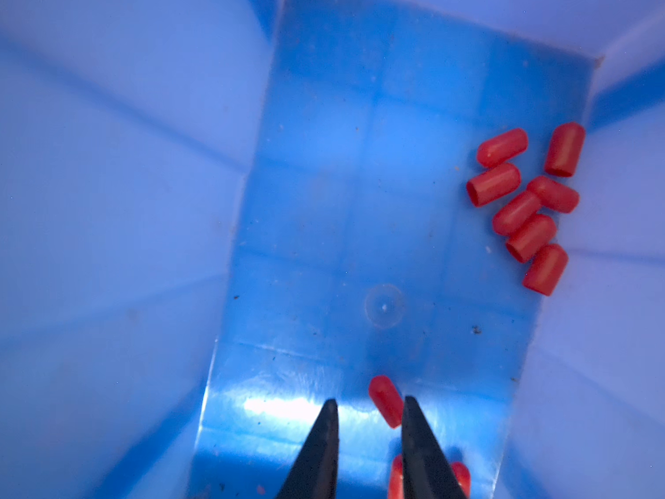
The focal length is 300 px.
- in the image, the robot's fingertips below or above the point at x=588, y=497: above
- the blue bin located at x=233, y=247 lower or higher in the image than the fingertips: higher
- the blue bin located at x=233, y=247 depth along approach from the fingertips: 42 millimeters
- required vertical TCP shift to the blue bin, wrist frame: 35 millimeters up
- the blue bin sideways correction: 57 millimeters left
